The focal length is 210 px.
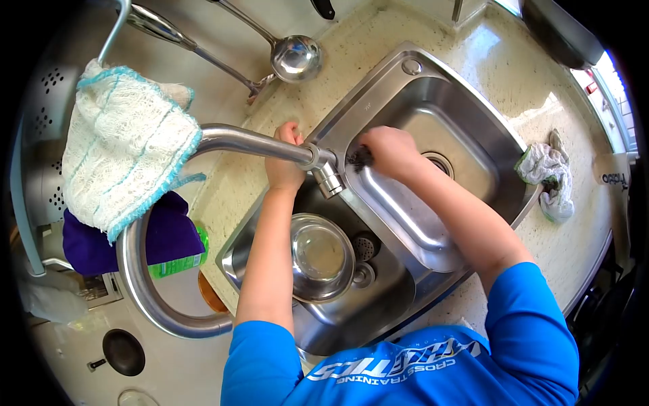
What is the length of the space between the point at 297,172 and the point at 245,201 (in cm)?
16.3

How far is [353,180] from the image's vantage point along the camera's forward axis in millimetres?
448

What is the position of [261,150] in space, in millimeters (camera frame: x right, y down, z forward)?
(-64, -58, 190)

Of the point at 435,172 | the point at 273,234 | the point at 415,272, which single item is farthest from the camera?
the point at 415,272

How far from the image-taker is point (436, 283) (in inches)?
12.74

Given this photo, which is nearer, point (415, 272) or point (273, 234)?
point (273, 234)

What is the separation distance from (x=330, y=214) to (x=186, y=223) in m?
0.398

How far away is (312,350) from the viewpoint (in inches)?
15.61

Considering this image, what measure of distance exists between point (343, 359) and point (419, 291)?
0.619 ft

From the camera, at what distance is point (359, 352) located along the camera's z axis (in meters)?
0.238

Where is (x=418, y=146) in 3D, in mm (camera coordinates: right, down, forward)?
(213, -148, 439)

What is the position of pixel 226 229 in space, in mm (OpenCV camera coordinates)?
(-242, 47, 459)

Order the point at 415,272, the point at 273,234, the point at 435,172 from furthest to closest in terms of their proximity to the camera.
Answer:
1. the point at 415,272
2. the point at 273,234
3. the point at 435,172

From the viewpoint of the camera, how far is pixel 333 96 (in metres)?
0.350

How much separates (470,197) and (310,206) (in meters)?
0.401

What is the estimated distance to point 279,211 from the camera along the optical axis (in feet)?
1.041

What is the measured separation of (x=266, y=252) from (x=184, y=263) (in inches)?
11.79

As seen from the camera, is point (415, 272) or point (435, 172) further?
point (415, 272)

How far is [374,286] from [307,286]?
177 millimetres

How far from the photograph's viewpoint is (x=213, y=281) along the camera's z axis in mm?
497

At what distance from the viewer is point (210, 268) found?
0.497 m

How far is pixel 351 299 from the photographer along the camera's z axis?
1.720ft
